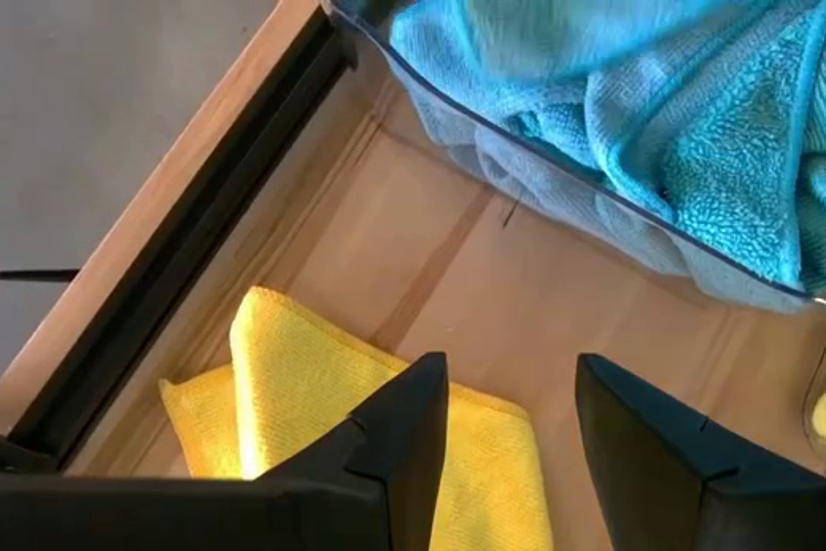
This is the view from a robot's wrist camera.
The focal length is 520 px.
In which direction, left or right, would the teal towel near (739,119) need to slide to be horizontally centred in this wrist-camera image?
Answer: left
If the camera stays put, does the yellow towel near (254,410) need to go right or left to end up horizontally centred?
Answer: right
If the gripper moves 1 inch straight forward, do its fingertips undershoot the position level with the yellow towel near (254,410)? Return a boolean.
Answer: True
